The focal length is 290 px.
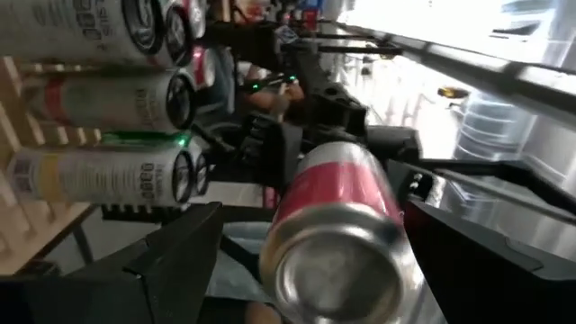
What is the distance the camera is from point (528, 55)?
1.94 metres

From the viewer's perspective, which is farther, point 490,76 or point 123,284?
point 490,76

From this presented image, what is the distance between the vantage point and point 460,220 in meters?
0.09

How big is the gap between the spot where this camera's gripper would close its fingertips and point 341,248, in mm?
17

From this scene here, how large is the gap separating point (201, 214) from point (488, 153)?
282.2cm

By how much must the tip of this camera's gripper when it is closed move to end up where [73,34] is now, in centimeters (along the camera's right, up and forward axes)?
(-14.9, 10.2, 7.5)

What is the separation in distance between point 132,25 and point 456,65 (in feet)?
7.67

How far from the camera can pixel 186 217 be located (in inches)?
3.52

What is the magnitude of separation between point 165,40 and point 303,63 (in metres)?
0.29

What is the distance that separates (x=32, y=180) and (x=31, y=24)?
0.14m

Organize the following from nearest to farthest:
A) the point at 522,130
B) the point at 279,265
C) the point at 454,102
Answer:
the point at 279,265 < the point at 522,130 < the point at 454,102

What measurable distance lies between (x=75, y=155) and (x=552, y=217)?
0.88 meters

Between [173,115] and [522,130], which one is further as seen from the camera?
[522,130]

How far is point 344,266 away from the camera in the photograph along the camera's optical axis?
0.326 ft

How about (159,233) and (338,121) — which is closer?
(159,233)

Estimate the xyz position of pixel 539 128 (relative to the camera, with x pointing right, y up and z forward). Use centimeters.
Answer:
(186.5, 27.2, 215.3)

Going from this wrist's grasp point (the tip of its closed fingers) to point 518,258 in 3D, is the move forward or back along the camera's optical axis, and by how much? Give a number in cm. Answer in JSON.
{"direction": "back", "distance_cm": 4.7}

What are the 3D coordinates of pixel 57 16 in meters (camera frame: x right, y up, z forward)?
(-0.144, 0.092, 0.178)

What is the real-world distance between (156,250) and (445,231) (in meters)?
0.08

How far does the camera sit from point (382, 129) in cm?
36.0

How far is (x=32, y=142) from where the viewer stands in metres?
0.29

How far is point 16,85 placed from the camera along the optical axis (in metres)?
0.27

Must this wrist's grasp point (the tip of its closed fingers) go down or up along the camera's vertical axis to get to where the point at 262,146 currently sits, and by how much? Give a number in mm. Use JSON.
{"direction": "up", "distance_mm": 35}

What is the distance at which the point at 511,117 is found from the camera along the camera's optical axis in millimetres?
2183

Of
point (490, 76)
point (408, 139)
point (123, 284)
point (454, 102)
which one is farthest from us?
point (454, 102)

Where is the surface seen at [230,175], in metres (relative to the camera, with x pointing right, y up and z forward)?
(-0.056, -0.011, 0.276)

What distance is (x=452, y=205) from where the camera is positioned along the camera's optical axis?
107.64 inches
